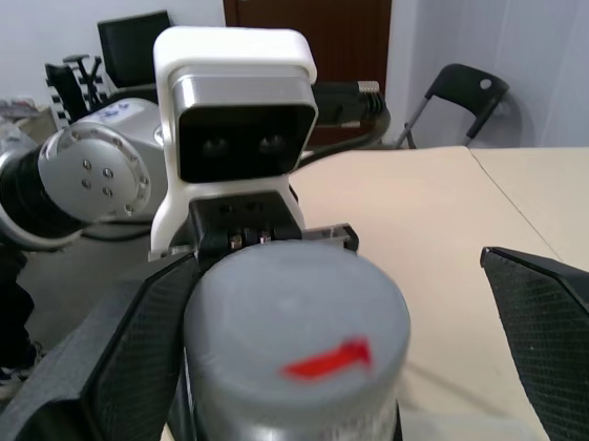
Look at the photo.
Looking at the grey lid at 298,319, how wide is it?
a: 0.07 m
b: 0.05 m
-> b
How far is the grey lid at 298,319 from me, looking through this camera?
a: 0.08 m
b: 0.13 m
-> a
